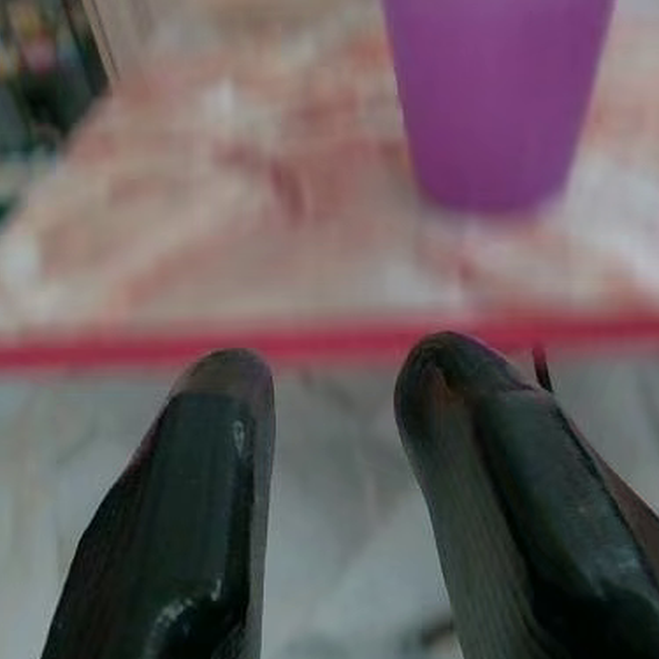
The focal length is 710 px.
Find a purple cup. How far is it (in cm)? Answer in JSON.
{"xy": [505, 64], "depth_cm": 21.8}
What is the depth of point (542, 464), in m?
0.064
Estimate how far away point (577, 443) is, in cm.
6.8
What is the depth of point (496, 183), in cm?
24.9
